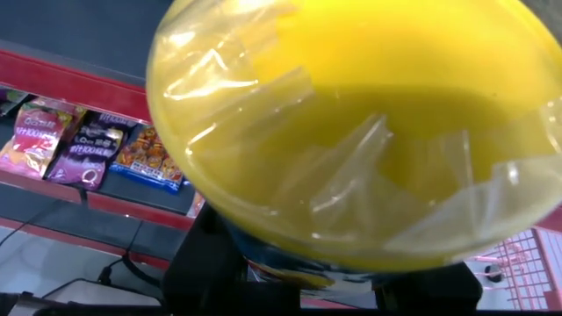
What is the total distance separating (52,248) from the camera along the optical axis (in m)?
0.998

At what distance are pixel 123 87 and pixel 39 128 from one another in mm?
538

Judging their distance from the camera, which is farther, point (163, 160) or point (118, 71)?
point (163, 160)

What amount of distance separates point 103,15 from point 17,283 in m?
1.053

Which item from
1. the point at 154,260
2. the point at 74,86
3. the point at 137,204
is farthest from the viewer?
the point at 154,260

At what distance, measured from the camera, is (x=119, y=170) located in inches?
25.50

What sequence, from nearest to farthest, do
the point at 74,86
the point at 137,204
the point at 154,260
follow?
the point at 74,86 → the point at 137,204 → the point at 154,260

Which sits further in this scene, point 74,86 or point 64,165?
point 64,165

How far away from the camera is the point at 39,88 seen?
297 millimetres

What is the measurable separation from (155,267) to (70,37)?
83.5 centimetres

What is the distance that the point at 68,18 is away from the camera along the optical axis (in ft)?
1.080

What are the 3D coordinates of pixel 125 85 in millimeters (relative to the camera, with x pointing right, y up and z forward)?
(-155, 74, 290)

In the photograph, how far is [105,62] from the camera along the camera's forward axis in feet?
0.993

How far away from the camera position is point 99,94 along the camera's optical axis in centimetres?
29.1

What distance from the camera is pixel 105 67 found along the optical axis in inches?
11.76

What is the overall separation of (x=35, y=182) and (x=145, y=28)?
0.531m

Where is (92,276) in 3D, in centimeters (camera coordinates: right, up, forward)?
(-63.7, -40.1, 98.8)

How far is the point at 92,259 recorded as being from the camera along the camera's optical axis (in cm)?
100.5

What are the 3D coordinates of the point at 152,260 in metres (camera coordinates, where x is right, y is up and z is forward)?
(-0.419, -0.333, 0.956)

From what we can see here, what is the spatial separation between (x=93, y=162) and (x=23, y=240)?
0.629 m

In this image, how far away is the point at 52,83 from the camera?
0.294 m

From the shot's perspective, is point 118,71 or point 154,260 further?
point 154,260

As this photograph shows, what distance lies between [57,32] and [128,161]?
1.248 feet
